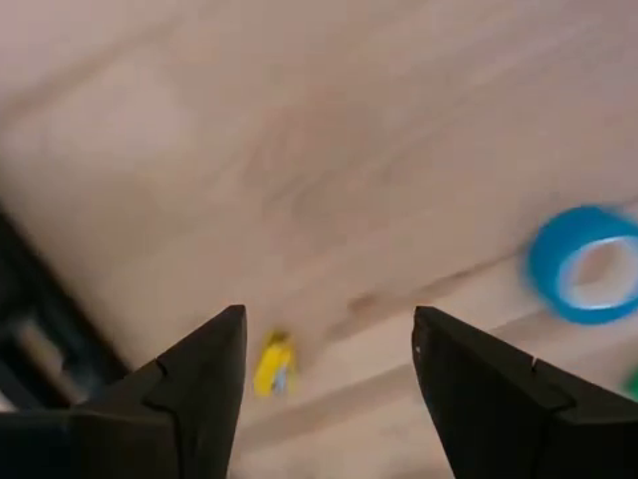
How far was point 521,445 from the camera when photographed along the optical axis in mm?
66

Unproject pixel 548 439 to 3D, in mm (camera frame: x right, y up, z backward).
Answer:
(31, -27, -60)

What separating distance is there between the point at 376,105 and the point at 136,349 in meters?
0.21

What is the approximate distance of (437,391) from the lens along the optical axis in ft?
0.30

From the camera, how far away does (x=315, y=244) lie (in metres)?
0.25

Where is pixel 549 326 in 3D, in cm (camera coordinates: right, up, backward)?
(14.3, -5.4, -27.7)

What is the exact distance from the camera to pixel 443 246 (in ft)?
0.83

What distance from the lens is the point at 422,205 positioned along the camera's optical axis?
244 mm

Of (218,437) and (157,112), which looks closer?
(218,437)

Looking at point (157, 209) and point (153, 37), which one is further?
point (157, 209)

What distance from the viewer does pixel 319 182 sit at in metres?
0.24

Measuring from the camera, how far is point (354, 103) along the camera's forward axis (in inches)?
8.71

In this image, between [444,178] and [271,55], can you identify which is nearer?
[271,55]

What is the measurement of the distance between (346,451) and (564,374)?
28.4 centimetres

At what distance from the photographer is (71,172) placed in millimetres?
231

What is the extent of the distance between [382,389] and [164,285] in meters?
0.16

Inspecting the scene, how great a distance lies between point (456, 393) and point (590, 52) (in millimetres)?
204

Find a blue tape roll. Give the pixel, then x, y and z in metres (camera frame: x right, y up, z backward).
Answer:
(598, 261), at (0.151, -0.012, -0.244)
